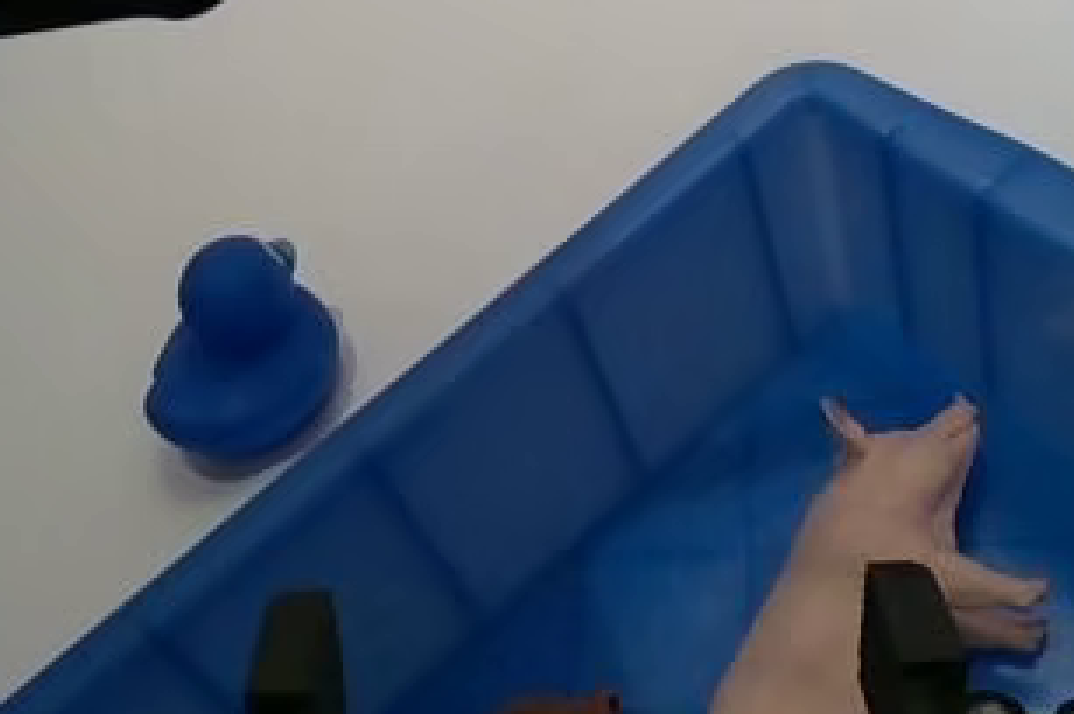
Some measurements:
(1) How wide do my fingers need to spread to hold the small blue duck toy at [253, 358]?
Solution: around 4.2 cm
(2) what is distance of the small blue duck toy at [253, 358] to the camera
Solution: around 32.6 cm
